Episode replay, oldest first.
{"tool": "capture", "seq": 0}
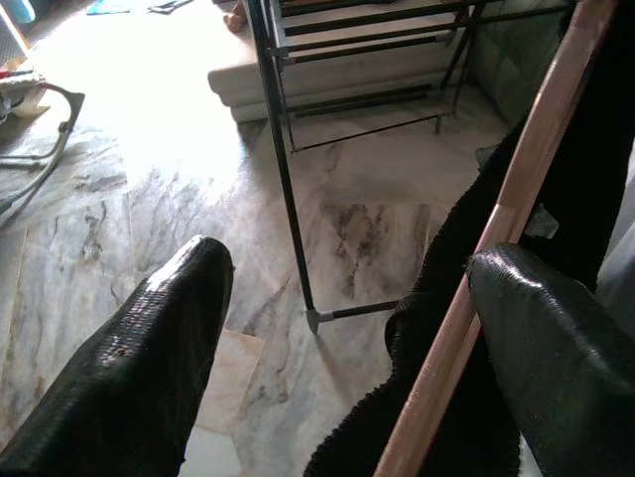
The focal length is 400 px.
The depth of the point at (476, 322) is 107 mm.
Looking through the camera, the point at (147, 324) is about 65 mm away.
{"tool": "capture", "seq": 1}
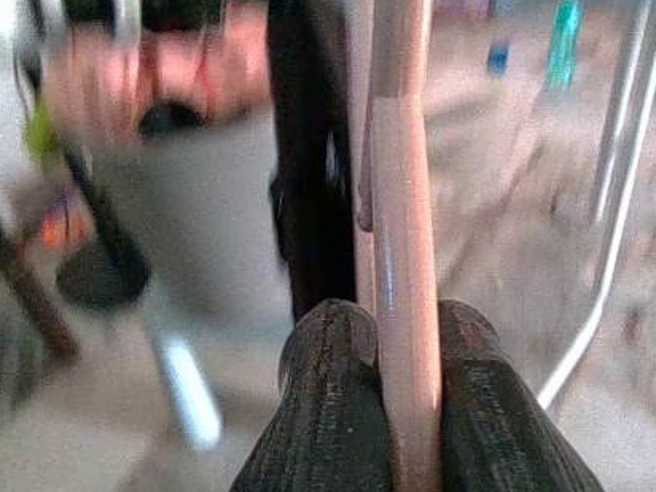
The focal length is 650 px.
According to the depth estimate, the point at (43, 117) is 773 mm from the camera.
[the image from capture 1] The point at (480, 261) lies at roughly 1283 mm from the camera.
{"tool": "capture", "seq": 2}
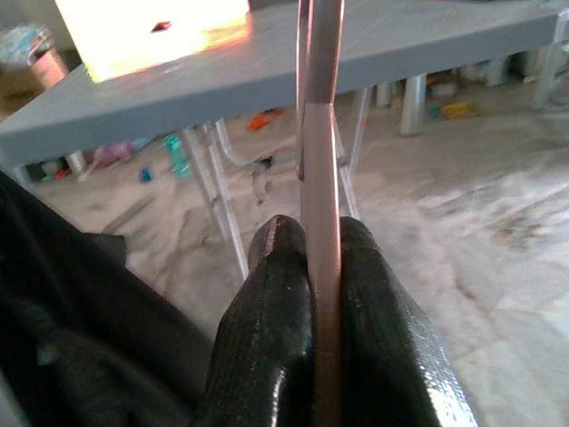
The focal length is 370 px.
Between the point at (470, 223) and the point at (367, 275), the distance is 1318 mm.
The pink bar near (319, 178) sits 75 mm from the camera.
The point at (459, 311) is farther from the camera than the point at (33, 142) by 529 mm.
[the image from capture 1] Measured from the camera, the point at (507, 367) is 72 mm away.
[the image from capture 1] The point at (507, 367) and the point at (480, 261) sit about 1244 mm from each other.
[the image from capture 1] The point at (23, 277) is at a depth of 1154 mm.
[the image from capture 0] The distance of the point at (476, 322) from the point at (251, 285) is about 875 mm.
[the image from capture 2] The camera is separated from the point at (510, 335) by 897 mm.
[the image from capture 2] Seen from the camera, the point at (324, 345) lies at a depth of 64 mm.
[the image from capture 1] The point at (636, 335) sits 1086 mm from the camera.
